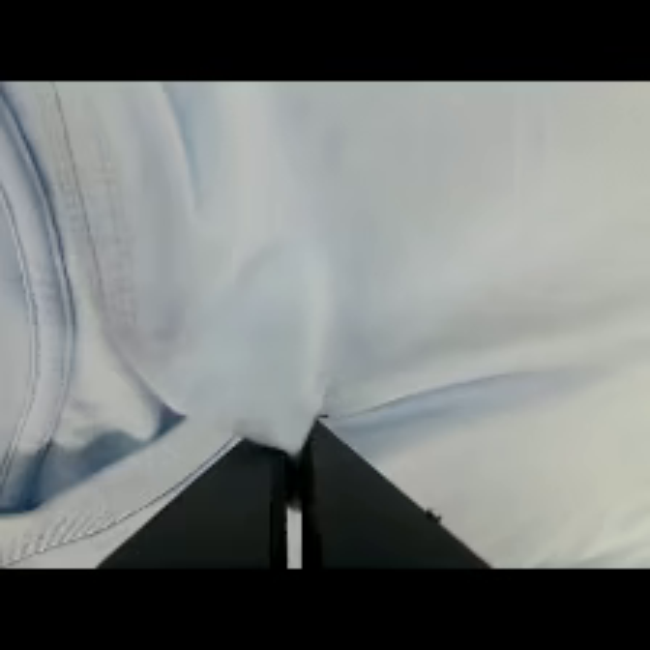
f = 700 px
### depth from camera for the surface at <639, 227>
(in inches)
10.3 inches.

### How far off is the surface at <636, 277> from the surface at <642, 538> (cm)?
18.2 centimeters.

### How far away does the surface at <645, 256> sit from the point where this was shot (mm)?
270 millimeters.

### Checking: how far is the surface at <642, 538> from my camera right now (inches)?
15.1 inches.

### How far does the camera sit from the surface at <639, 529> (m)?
0.379 meters.

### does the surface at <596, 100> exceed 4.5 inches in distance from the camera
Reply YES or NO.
YES.

